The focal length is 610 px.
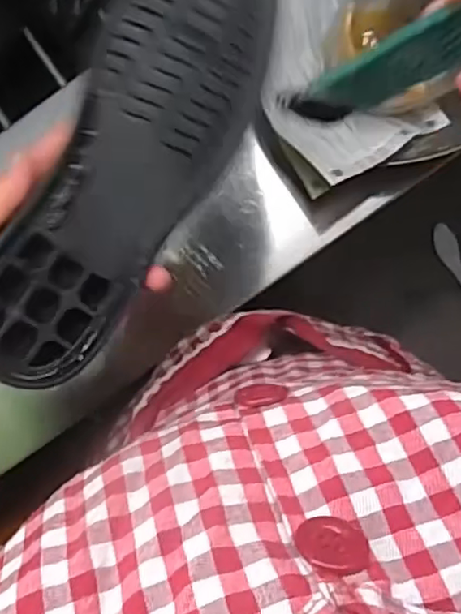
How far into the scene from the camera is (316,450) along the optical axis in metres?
0.225

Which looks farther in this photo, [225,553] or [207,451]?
[207,451]

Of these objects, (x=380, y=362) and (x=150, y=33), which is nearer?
(x=150, y=33)

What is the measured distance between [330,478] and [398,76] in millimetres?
164

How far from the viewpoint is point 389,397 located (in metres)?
0.235

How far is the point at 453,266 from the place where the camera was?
4.207 feet

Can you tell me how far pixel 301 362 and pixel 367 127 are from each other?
19.9 cm

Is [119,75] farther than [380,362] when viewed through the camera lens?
No

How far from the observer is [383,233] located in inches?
52.37

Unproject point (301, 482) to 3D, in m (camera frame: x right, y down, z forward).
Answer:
(0.025, 0.062, 0.217)

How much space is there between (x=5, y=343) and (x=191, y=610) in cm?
16.4

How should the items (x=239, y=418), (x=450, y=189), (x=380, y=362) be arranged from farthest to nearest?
(x=450, y=189) > (x=380, y=362) > (x=239, y=418)

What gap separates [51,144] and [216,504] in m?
0.183

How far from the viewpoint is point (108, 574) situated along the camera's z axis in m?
0.198

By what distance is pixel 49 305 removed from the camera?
29.6cm

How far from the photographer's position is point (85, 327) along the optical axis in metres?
0.301

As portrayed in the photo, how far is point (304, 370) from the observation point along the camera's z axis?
0.394m

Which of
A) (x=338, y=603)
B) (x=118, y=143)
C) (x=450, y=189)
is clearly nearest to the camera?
(x=338, y=603)

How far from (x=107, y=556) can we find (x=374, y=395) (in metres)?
0.114

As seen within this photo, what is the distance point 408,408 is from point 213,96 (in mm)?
188

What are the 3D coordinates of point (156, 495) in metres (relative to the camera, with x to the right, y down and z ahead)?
(-0.026, 0.067, 0.216)

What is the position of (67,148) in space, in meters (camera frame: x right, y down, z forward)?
(-0.076, -0.074, 0.289)

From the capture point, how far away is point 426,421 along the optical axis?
0.222m
